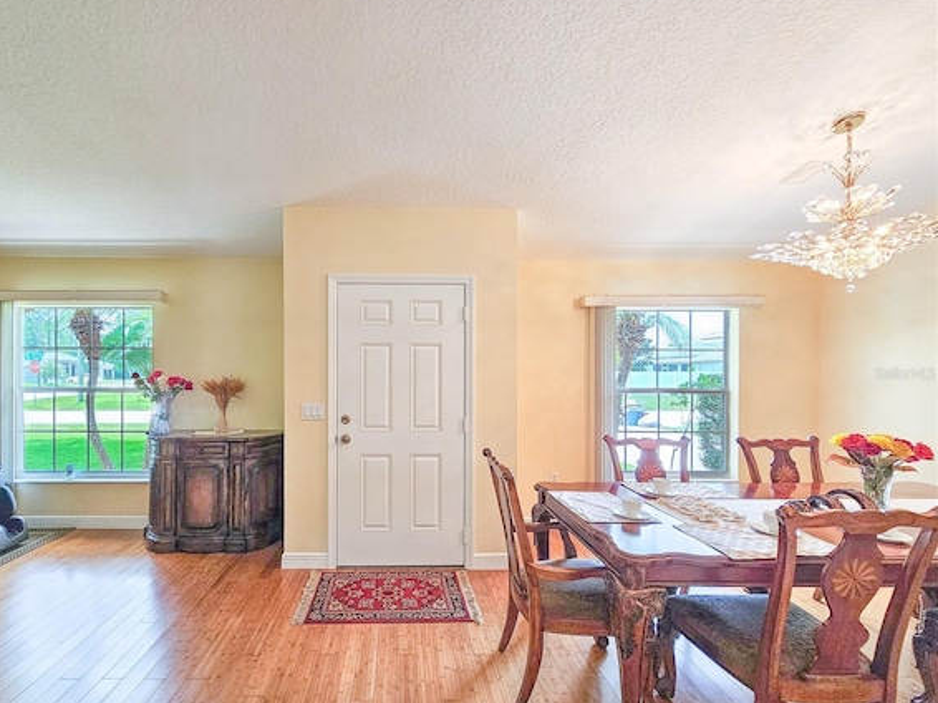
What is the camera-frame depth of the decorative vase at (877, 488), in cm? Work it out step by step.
Opposite edges: (879, 467), (879, 510)
True size across the view ≈ 17.8 cm
Apparent size = 510 − 467 = 43 px
Focal length ≈ 490 px
Distance from the camera = focal length × true size ÷ apparent size = 490 × 17.8 ÷ 43 = 202.8 cm
